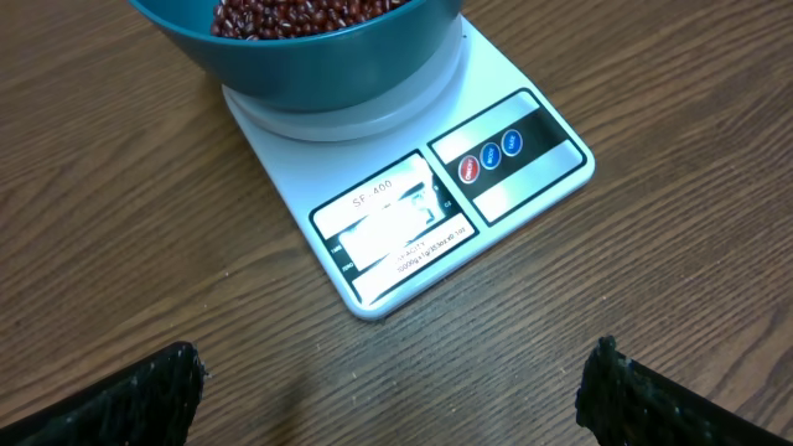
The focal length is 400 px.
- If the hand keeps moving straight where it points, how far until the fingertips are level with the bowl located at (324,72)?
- 9.9cm
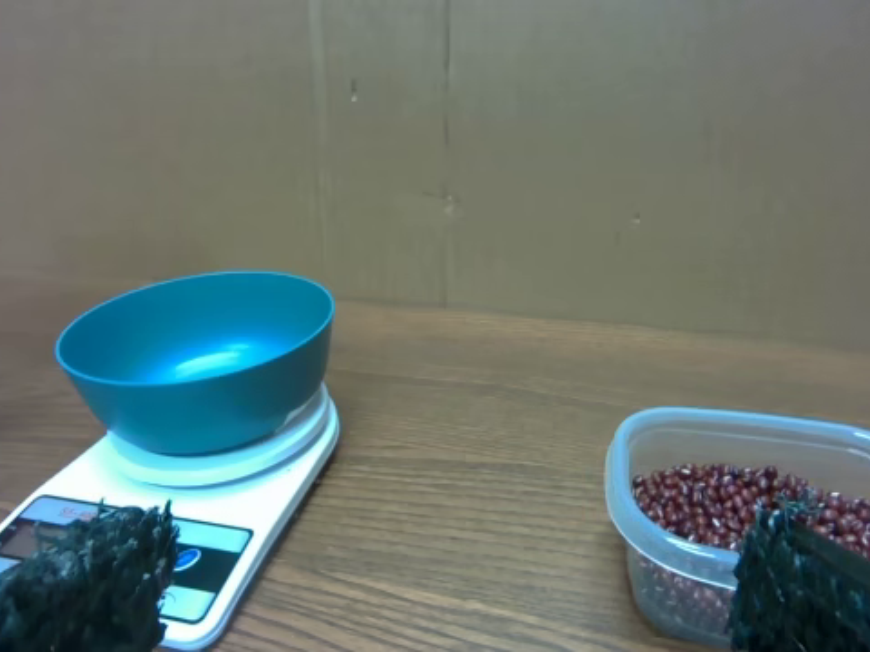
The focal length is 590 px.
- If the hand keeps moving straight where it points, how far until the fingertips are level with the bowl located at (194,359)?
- 31.7cm
